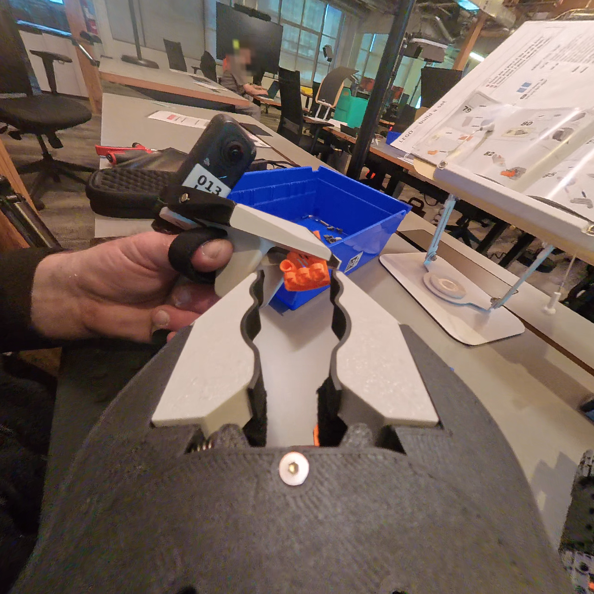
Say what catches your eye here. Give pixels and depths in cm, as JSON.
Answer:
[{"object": "blue bin", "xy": [369, 205], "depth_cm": 47.9}]

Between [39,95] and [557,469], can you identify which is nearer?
[557,469]

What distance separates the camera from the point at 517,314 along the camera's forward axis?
0.44m

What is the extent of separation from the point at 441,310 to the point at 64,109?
258.1 centimetres

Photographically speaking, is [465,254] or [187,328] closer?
[187,328]

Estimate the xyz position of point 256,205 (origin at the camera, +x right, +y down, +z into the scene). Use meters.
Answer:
(-0.070, -0.159, 0.434)

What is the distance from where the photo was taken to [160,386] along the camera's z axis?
6.9 cm

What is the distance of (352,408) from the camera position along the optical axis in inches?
2.74

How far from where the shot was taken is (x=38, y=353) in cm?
22.4

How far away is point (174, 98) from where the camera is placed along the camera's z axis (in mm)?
1432

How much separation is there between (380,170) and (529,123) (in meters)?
2.44

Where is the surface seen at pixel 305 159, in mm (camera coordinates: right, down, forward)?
(36, -558, 1013)

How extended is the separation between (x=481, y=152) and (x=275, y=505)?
0.47m

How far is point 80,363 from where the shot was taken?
208mm

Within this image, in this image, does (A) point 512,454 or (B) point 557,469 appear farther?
(B) point 557,469

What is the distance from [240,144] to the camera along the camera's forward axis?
0.22m

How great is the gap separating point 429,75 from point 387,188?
0.93 metres

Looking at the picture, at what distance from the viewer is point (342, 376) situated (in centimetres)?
7.3
